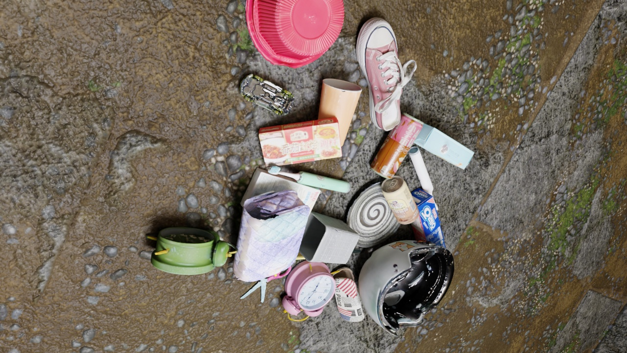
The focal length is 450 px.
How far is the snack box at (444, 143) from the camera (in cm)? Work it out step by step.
Edge pixels: (419, 133), (470, 161)
Physical size parallel to the image plane: about 13.9 cm
Size in the image = sqrt((470 - 419)^2 + (161 - 133)^2) = 58 px
Distance = focal length * physical size / size in the image = 450 * 13.9 / 58 = 107.8 cm
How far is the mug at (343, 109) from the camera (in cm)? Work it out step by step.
Edge pixels: (360, 86), (341, 146)
Physical size parallel to the image plane: about 12.4 cm
Size in the image = sqrt((360 - 341)^2 + (146 - 86)^2) = 63 px
Distance = focal length * physical size / size in the image = 450 * 12.4 / 63 = 88.6 cm
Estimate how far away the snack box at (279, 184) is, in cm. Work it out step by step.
Edge pixels: (248, 186), (312, 209)
Physical size parallel to the image plane: about 14.2 cm
Size in the image = sqrt((312 - 248)^2 + (209 - 186)^2) = 68 px
Distance = focal length * physical size / size in the image = 450 * 14.2 / 68 = 94.0 cm
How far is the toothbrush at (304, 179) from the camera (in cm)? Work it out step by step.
Edge pixels: (267, 170), (350, 188)
Physical size parallel to the image plane: about 17.7 cm
Size in the image = sqrt((350 - 267)^2 + (188 - 170)^2) = 85 px
Distance = focal length * physical size / size in the image = 450 * 17.7 / 85 = 93.7 cm
